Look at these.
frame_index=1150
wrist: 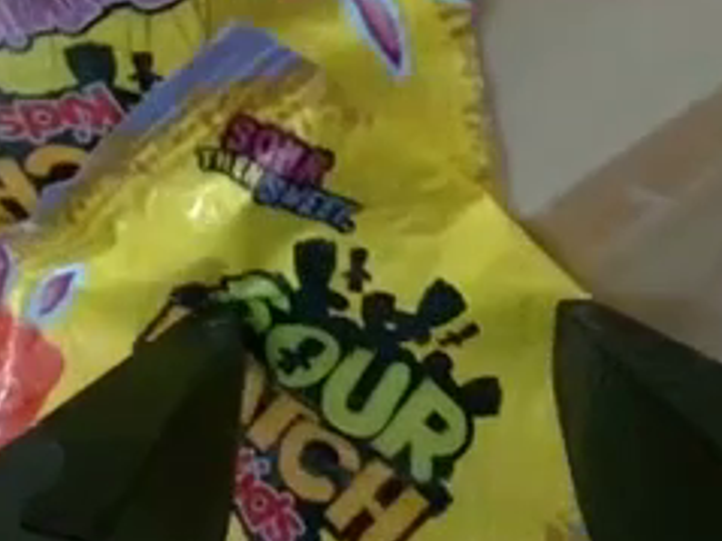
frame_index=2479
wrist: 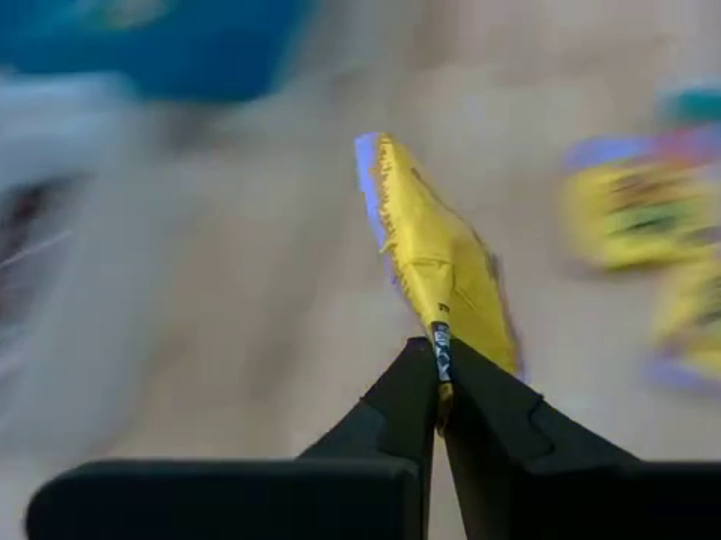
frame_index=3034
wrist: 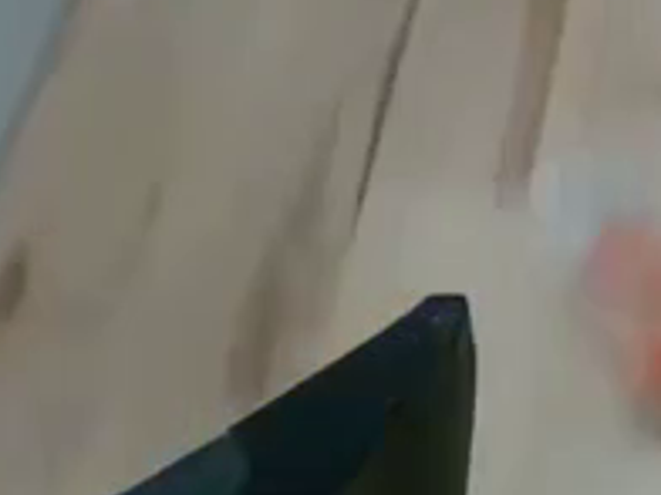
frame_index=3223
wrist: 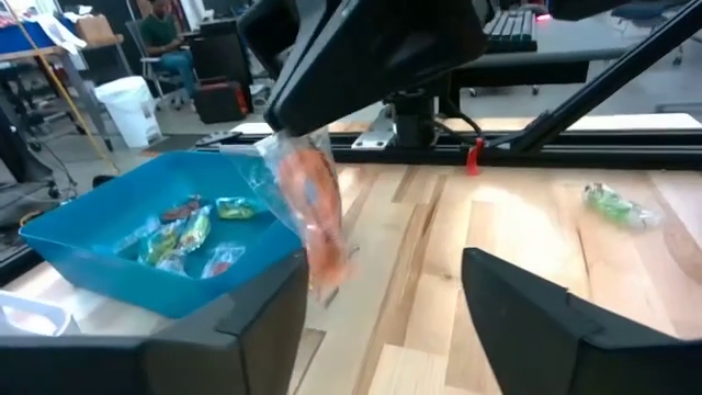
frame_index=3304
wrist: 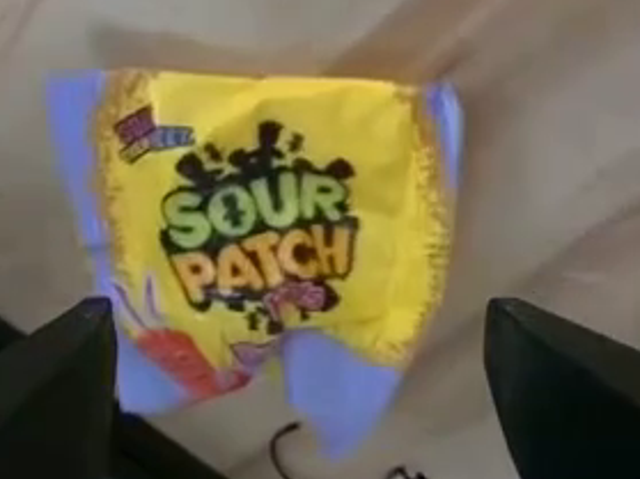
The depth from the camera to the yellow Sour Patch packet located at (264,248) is 141 millimetres.
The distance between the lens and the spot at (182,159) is 133 millimetres.
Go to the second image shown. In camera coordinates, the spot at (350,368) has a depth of 253 millimetres.
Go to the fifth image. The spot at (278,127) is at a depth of 129 millimetres.
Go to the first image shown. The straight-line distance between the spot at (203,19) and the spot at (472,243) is 37 millimetres.
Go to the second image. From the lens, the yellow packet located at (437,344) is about 97 millimetres away.
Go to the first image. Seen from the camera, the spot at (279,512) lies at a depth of 117 millimetres.
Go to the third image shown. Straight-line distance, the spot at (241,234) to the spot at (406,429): 223 millimetres.
